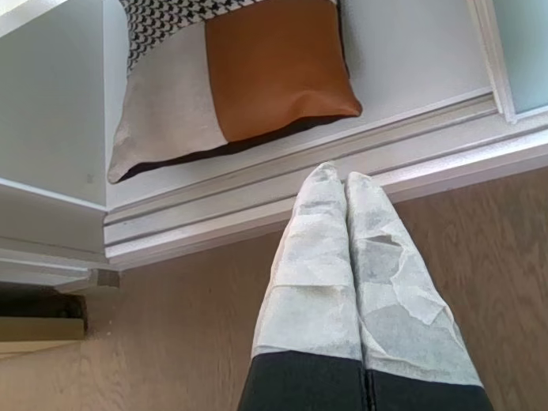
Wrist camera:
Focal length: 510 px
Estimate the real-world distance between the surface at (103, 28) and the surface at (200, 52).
~44.3 cm
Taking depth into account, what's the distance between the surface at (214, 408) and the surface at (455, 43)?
~72.3 cm
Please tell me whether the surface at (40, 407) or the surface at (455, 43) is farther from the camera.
The surface at (40, 407)
